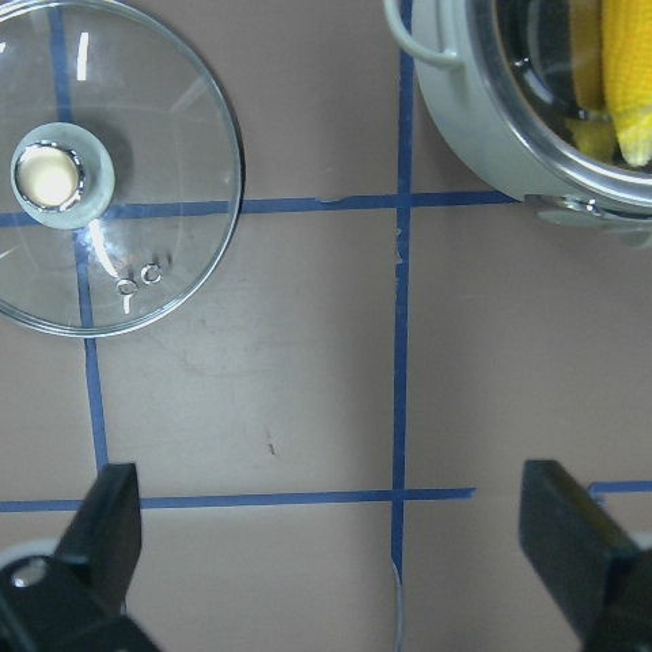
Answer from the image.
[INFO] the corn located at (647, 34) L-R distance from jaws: right: 188 millimetres
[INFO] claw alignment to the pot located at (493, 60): right: 89 millimetres, then up: 134 millimetres
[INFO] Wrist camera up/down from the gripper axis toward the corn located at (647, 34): up
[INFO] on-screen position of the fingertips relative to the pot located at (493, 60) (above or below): below
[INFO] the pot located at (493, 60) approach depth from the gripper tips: 189 millimetres
